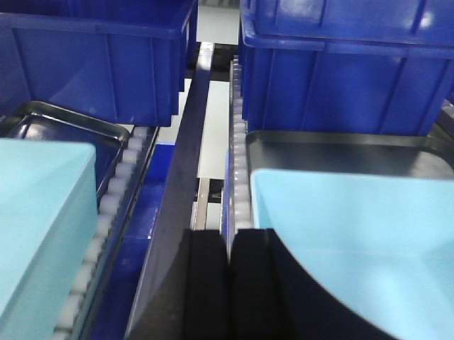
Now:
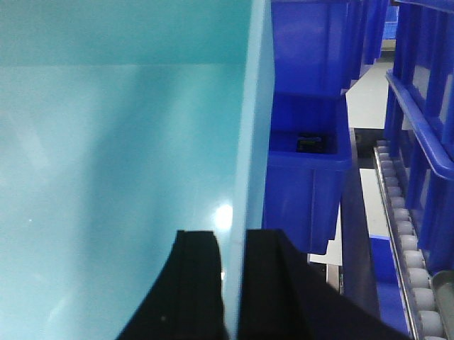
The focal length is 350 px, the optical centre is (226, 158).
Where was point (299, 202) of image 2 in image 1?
[141, 73]
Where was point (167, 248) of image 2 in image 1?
out of view
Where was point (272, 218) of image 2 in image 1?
[120, 91]
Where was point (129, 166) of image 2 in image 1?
out of view
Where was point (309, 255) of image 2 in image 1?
[155, 125]
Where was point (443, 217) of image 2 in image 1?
[254, 84]
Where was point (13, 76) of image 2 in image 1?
out of view
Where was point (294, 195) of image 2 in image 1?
[137, 66]
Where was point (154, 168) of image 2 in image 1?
out of view
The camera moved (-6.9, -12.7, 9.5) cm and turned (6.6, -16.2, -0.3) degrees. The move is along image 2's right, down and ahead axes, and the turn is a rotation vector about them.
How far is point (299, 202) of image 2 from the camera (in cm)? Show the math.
Match in image 1: (141, 73)
Lens distortion: small
Without the rotation = (141, 73) rotated by (-6.6, 16.2, 0.3) degrees = (243, 116)
Shift in y = 116 - 202 = -86 px
Pixels from centre = 116 - 158 = -42 px
Depth = (focal length * move down - pixels from centre * move ahead) / shift = (350 * (-12.7) - (-42) * 9.5) / (-86) = (-4445 - (-399)) / (-86) = -4046 / (-86) = 47.0 cm
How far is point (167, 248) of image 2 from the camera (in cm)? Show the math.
Match in image 1: out of view, so can't triangulate
Estimated depth ≈ 21.0 cm
